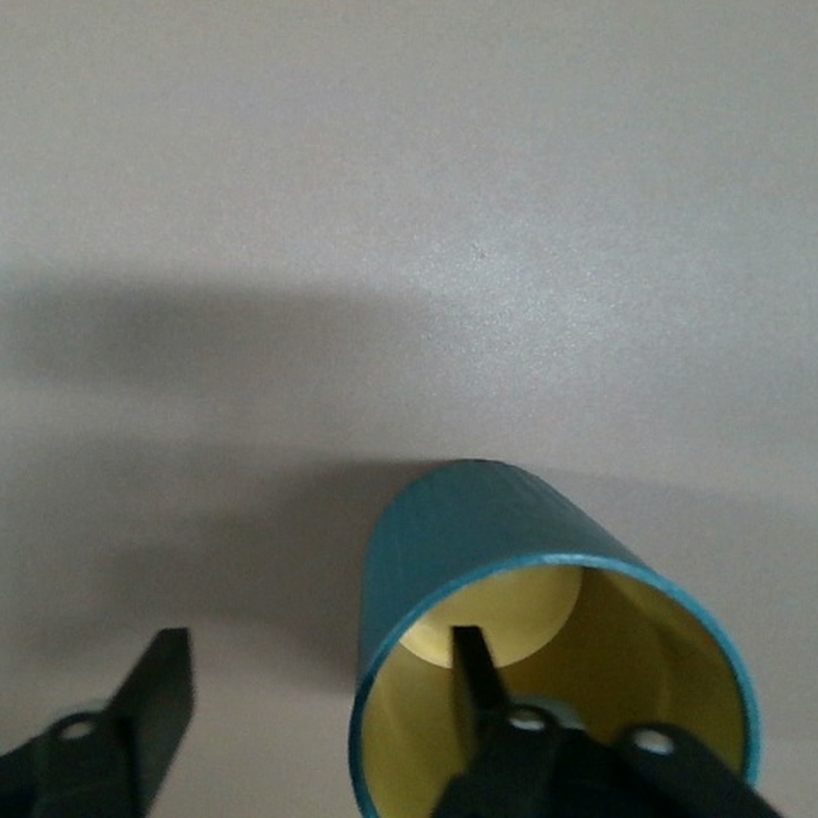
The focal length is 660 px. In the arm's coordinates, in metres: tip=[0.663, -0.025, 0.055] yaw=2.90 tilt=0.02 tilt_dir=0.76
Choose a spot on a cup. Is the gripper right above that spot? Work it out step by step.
Cup: pixel (498, 546)
Where the gripper would land: (333, 568)
Error right in the picture ≈ 0.038 m
Error up in the picture ≈ 0.036 m
Picture right, in the arm's axes = (cos(yaw), sin(yaw)) = (cos(2.90), sin(2.90)) = (-0.971, 0.239)
Picture up, in the arm's axes = (-sin(yaw), cos(yaw)) = (-0.239, -0.971)
Move = error right * picture right + error up * picture up = 0.038 * (-0.971, 0.239) + 0.036 * (-0.239, -0.971) = (-0.046, -0.026) m
Goal = tip + move = (0.663, -0.025) + (-0.046, -0.026) = (0.617, -0.051) m
Length of the move = sqrt((-0.046)^2 + (-0.026)^2) = 0.053 m
Lined up (within 0.02 m)? 0.053 >= 0.02, so no
